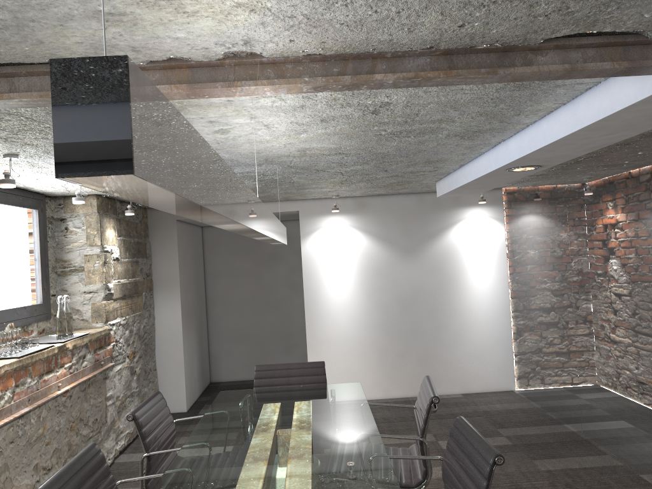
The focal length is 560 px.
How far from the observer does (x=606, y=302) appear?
4.00 m

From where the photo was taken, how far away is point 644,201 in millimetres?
3476

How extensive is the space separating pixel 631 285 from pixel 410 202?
2.66 meters

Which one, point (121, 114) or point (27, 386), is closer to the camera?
point (121, 114)

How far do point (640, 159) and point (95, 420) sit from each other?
4143 mm

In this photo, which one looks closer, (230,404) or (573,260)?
(230,404)

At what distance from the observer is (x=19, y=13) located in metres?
1.32

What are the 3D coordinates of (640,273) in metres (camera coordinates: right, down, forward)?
(1.99, 0.18, 3.57)

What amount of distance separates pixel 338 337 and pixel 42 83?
180 inches

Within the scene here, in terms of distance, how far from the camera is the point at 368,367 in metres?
5.95

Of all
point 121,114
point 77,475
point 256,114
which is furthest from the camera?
point 256,114

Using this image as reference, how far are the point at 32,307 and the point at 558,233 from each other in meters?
4.16

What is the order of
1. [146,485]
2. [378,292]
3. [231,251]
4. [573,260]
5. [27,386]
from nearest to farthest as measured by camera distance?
[146,485]
[27,386]
[573,260]
[378,292]
[231,251]

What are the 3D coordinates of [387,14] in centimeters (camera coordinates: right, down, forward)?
(16, -59, 145)

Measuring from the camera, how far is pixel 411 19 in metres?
1.49

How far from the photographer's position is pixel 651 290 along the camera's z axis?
3.46 meters

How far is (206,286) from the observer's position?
23.9 feet

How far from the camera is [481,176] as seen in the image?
381 centimetres

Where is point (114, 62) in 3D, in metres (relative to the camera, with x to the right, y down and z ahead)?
(-0.20, -0.17, 0.53)

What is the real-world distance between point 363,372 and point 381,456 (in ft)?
12.0

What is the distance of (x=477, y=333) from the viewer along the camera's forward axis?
5.98 m

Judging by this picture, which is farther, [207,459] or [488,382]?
[488,382]

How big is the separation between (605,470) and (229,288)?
4798mm
